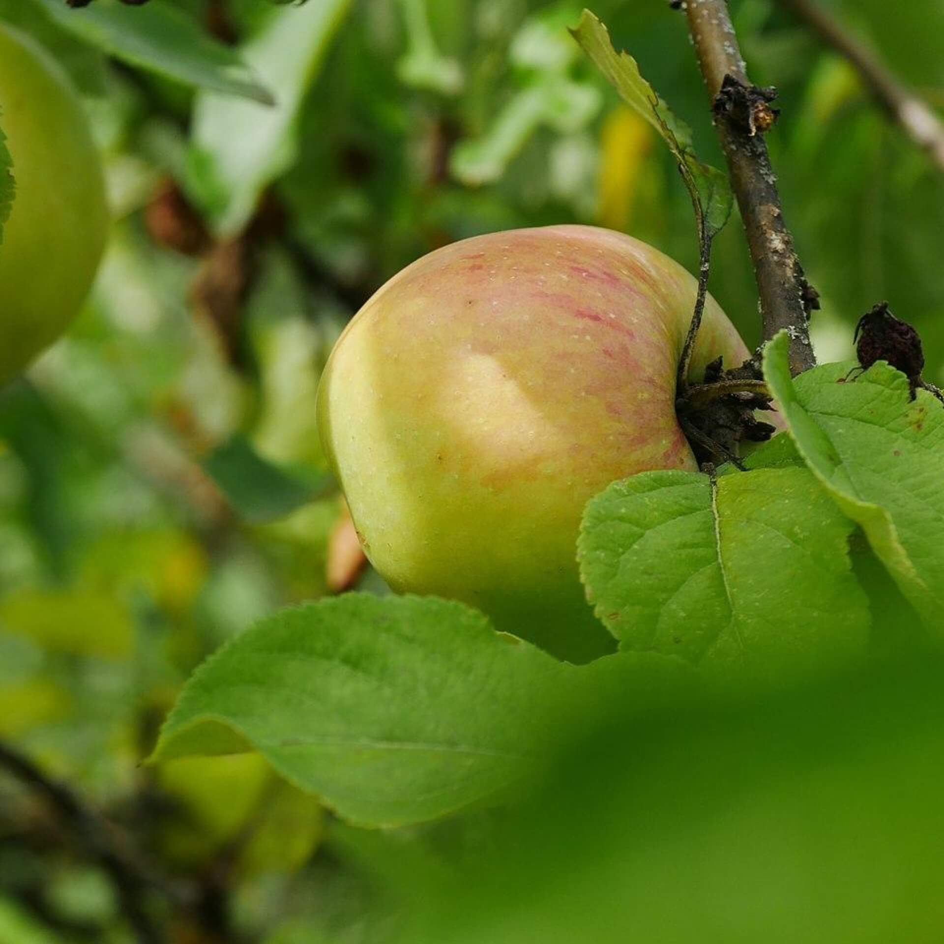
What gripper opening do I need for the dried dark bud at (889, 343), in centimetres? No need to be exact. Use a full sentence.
The span of the dried dark bud at (889, 343) from edge to edge is 1 centimetre.
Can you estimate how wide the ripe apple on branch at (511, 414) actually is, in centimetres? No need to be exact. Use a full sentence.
The real-world width of the ripe apple on branch at (511, 414) is close to 7 centimetres.
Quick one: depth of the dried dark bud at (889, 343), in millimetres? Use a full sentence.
Relative to the camera, the dried dark bud at (889, 343) sits at a depth of 316 millimetres.
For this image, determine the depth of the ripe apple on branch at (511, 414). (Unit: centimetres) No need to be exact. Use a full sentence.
The ripe apple on branch at (511, 414) has a depth from the camera of 32 centimetres.
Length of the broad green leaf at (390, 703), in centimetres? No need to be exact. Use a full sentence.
A ruler laid along the broad green leaf at (390, 703) would read about 7 centimetres.
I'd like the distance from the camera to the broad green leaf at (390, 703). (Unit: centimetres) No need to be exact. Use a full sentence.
The distance between the lens and the broad green leaf at (390, 703) is 27 centimetres.
